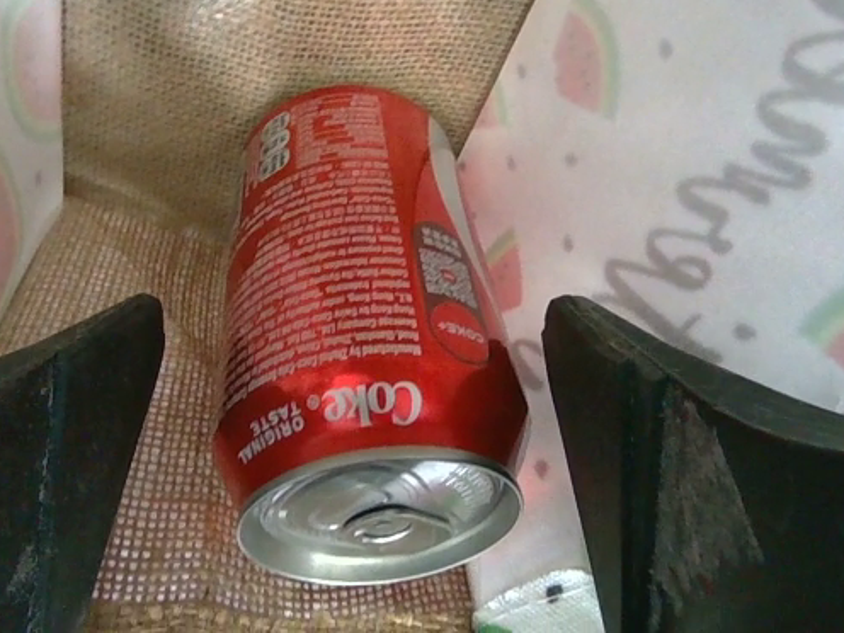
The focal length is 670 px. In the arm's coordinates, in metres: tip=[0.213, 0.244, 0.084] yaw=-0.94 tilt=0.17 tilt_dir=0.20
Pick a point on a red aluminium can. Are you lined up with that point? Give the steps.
Red aluminium can: pixel (373, 427)
Going straight down, the gripper lands at: (341, 129)
Error right in the picture ≈ 0.001 m
Error up in the picture ≈ 0.010 m (measured in the arm's xy plane; from this camera angle, the point appears below the landing spot)
Picture right, in the arm's axes = (cos(yaw), sin(yaw)) = (cos(-0.94), sin(-0.94)) = (0.590, -0.808)
Picture up, in the arm's axes = (-sin(yaw), cos(yaw)) = (0.808, 0.590)
Move = error right · picture right + error up · picture up = 0.001 · (0.590, -0.808) + 0.010 · (0.808, 0.590) = (0.009, 0.005) m
Goal = tip + move = (0.213, 0.244) + (0.009, 0.005) = (0.222, 0.249) m
Length of the move = √(0.009² + 0.005²) = 0.010 m
Lined up (within 0.02 m)? 0.010 < 0.02, so yes
